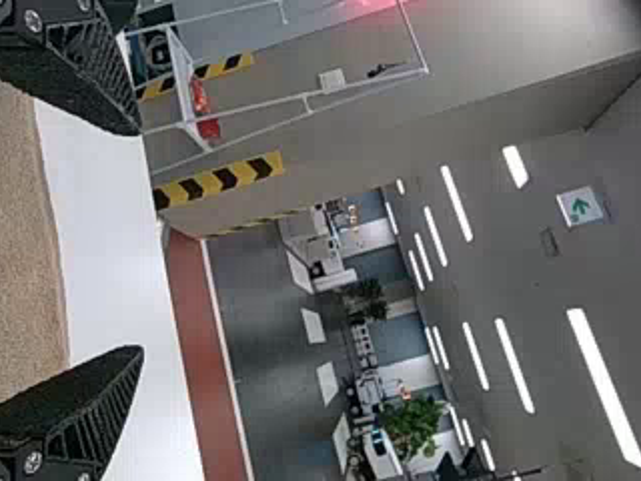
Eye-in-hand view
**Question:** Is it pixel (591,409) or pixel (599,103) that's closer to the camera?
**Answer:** Pixel (599,103), I think.

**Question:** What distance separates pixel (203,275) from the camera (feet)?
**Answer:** I'd say 10.1 feet.

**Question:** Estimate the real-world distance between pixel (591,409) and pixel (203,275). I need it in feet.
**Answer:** 12.0 feet or so.

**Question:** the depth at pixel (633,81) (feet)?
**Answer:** 7.6 feet or so.

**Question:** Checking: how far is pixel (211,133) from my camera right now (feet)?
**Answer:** Estimated at 6.8 feet.

